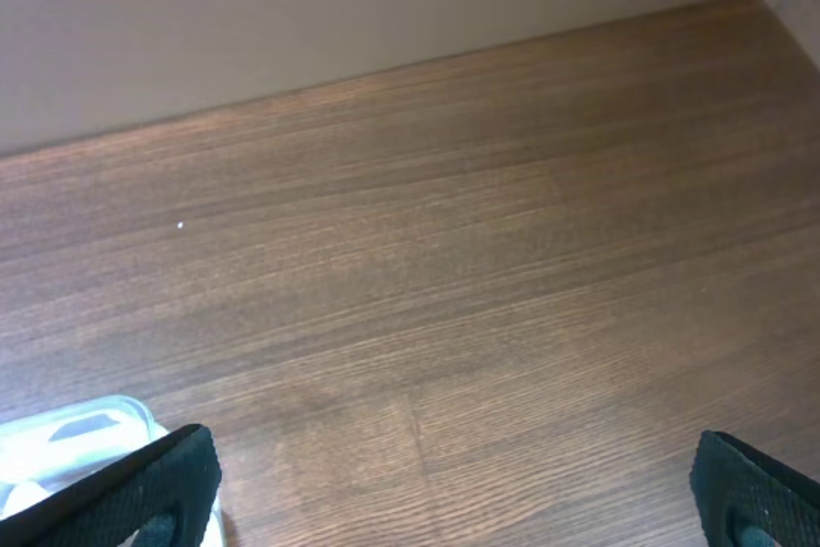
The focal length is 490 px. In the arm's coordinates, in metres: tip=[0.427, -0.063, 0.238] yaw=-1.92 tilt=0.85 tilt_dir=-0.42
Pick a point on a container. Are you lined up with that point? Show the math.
Container: pixel (64, 442)
Going straight down, the gripper lands at: (423, 477)
Error right in the picture ≈ -0.185 m
Error up in the picture ≈ 0.012 m
Picture right, in the arm's axes = (cos(yaw), sin(yaw)) = (cos(-1.92), sin(-1.92)) = (-0.342, -0.940)
Picture up, in the arm's axes = (-sin(yaw), cos(yaw)) = (0.940, -0.342)
Move = error right · picture right + error up · picture up = -0.185 · (-0.342, -0.940) + 0.012 · (0.940, -0.342) = (0.075, 0.170) m
Target = tip + move = (0.427, -0.063) + (0.075, 0.170) = (0.502, 0.107) m
Distance to move = √(0.075² + 0.170²) = 0.186 m
Lined up (within 0.02 m)? 0.186 ≥ 0.02, so no
